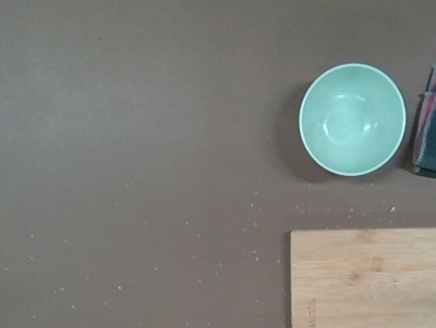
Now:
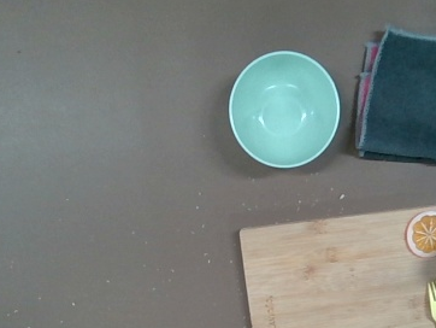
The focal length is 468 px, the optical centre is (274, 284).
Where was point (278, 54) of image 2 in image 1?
[353, 66]
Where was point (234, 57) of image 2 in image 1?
[305, 64]
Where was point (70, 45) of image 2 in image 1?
[149, 36]
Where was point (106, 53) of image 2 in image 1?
[183, 48]
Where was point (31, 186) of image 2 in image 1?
[94, 168]
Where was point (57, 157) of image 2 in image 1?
[122, 143]
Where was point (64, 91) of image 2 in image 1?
[137, 80]
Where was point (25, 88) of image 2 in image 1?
[100, 74]
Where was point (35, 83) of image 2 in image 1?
[110, 70]
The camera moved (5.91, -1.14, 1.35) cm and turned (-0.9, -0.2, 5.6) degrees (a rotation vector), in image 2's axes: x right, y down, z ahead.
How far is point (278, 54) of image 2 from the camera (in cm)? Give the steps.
Match in image 1: (353, 66)
Lens distortion: small
Without the rotation = (353, 66) rotated by (0.9, 0.2, -5.6) degrees = (333, 50)
Parallax in x = 333 - 278 = 55 px
Pixels from centre = 333 - 274 = 59 px
Depth = (focal length * move right - pixels from centre * move ahead) / parallax = (468 * 5.91 - 59 * 1.35) / 55 = (2765.88 - 79.65) / 55 = 2686.23 / 55 = 48.8 cm
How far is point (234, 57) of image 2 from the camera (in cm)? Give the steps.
Match in image 1: (305, 64)
Lens distortion: small
Without the rotation = (305, 64) rotated by (0.9, 0.2, -5.6) degrees = (285, 53)
Parallax in x = 285 - 234 = 51 px
Pixels from centre = 285 - 274 = 11 px
Depth = (focal length * move right - pixels from centre * move ahead) / parallax = (468 * 5.91 - 11 * 1.35) / 51 = (2765.88 - 14.85) / 51 = 2751.03 / 51 = 53.9 cm
